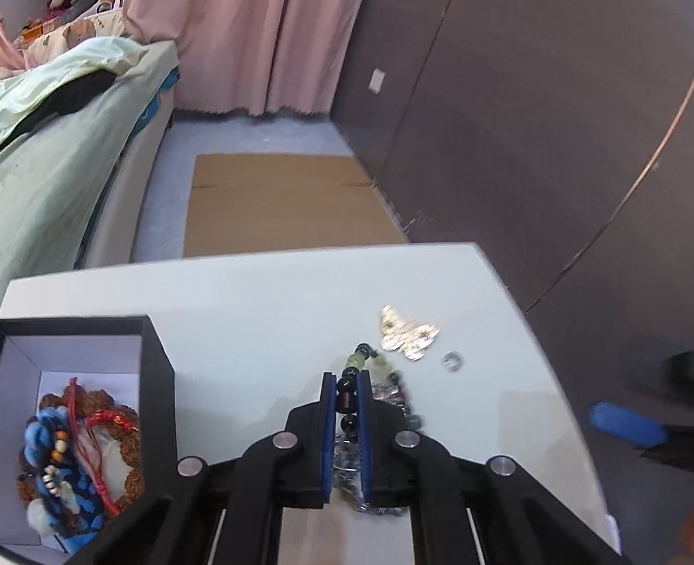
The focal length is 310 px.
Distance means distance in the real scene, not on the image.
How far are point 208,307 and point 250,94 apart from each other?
144.3 cm

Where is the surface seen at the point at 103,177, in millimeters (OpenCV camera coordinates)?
(-420, -188, 395)

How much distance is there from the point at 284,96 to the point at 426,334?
4.961 ft

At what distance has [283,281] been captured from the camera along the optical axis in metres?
0.21

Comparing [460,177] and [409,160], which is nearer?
[460,177]

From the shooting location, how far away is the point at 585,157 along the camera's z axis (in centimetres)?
42.8

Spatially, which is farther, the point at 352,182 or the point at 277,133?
the point at 277,133

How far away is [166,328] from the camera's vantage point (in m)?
0.17

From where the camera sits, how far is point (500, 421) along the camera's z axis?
0.595 feet

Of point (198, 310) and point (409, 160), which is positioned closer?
point (198, 310)

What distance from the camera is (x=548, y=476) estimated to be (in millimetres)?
156

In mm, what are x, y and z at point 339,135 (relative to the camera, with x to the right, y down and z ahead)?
(-35, -745, 1457)

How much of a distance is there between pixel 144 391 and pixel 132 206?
0.71m

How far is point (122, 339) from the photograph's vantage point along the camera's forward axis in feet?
0.37

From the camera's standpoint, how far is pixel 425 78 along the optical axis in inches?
32.30

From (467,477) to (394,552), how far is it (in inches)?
4.10

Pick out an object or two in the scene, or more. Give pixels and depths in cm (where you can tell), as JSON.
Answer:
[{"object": "gold butterfly brooch", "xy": [407, 334], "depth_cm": 20.7}, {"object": "small silver ring", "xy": [451, 360]}, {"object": "white table", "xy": [255, 318], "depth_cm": 19.0}, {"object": "dark wardrobe wall", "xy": [549, 129], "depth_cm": 49.0}, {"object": "black box", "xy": [156, 358], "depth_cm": 11.4}, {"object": "green quilt", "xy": [16, 180]}]

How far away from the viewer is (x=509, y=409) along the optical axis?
0.19 m
